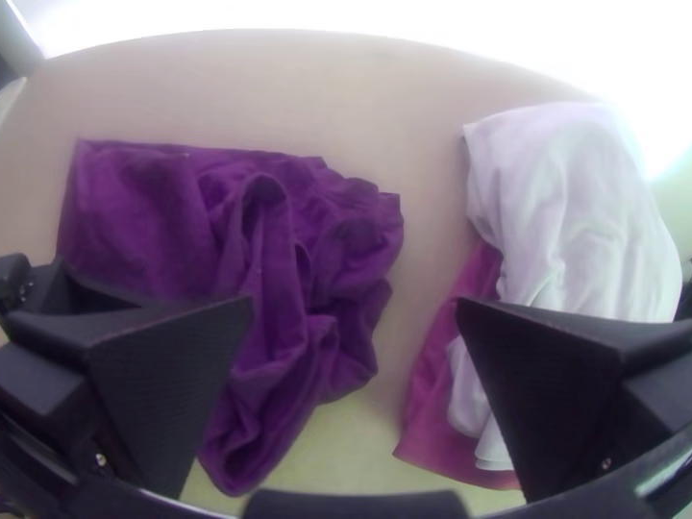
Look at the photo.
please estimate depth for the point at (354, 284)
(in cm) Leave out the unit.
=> 18.9
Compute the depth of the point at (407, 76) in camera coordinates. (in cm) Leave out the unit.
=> 30.6
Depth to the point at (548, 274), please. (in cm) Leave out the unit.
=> 16.0
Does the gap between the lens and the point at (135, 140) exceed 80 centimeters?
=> No
